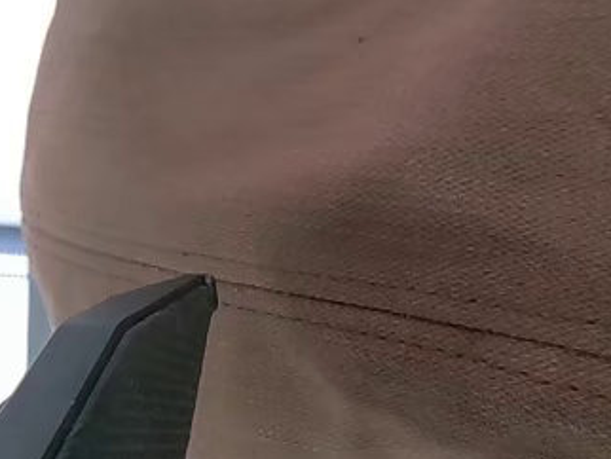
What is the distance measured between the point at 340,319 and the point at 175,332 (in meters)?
0.024

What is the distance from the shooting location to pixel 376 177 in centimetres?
10.1

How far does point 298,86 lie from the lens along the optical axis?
5.20 inches

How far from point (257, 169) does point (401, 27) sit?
0.033m

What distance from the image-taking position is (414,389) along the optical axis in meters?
0.098

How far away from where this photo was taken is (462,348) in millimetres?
92

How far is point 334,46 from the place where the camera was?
0.131m

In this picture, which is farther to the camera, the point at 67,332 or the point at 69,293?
the point at 69,293

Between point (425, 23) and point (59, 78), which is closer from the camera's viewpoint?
point (425, 23)

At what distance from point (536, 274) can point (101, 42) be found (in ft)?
0.439

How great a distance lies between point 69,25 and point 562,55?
15.0 cm

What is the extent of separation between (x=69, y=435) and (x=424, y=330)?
46mm

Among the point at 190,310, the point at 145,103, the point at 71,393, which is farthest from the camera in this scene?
the point at 145,103

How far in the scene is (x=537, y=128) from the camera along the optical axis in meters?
0.087

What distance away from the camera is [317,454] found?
0.394ft

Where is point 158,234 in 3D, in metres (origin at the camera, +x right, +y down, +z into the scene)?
(-0.027, 0.001, 0.145)

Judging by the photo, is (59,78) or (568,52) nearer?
(568,52)

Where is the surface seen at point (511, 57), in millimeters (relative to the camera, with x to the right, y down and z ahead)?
(25, -21, 91)

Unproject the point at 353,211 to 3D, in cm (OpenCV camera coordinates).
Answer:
(0.7, -0.2, 10.4)

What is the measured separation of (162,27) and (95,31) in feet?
0.084

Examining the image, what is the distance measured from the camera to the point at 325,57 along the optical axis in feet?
0.432

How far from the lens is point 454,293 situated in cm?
9.3

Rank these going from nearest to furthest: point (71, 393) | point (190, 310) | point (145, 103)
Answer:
point (71, 393) → point (190, 310) → point (145, 103)
